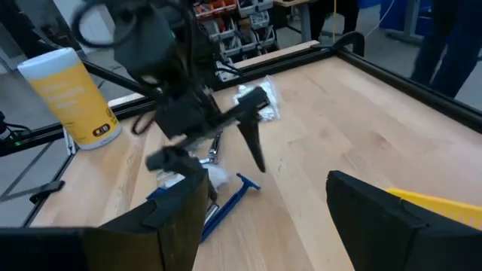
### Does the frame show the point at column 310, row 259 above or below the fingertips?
In the frame, the point at column 310, row 259 is below the fingertips.

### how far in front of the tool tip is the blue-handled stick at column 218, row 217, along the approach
About 18.1 centimeters, forward only.

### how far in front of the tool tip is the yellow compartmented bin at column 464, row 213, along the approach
About 8.5 centimeters, forward only.

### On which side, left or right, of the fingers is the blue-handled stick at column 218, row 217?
My answer: left.

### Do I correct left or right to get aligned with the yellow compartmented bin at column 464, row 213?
I'm going with right.

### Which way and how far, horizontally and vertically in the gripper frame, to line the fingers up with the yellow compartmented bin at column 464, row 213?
You'd move 19.1 centimeters to the right and 8.7 centimeters down.

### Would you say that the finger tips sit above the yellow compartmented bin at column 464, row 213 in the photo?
Yes.

